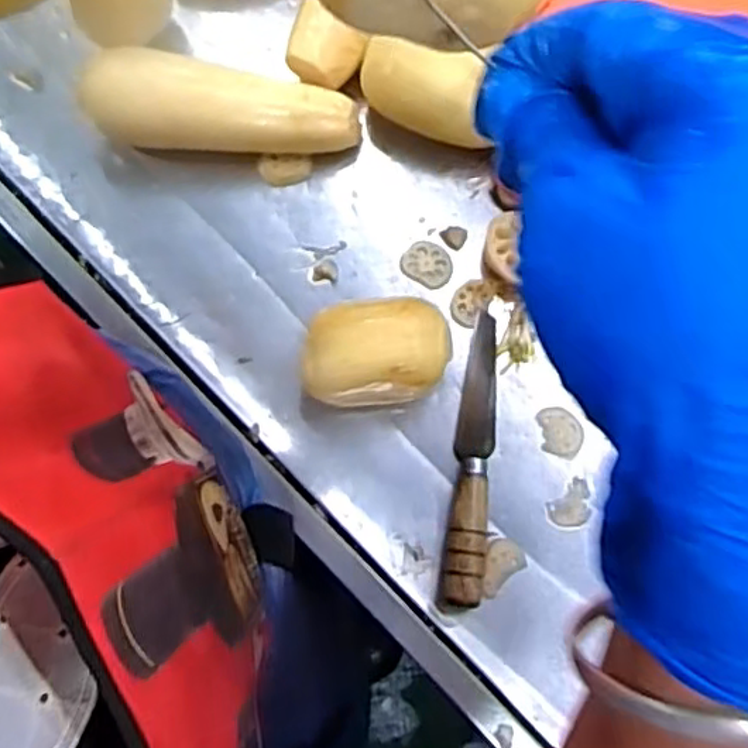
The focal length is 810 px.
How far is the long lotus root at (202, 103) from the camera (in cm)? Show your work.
Opposite edges: (77, 91), (360, 126)
Actual size ≈ 22.5 cm
Size in the image = √((360 - 77)² + (126 - 91)²) = 285 px
Depth = focal length · actual size / size in the image = 810 · 22.5 / 285 = 63.9 cm
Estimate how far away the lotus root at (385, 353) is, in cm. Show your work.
Opposite edges: (300, 353), (452, 353)
Actual size ≈ 10.8 cm
Size in the image = 452 - 300 = 152 px
Depth = focal length · actual size / size in the image = 810 · 10.8 / 152 = 57.6 cm
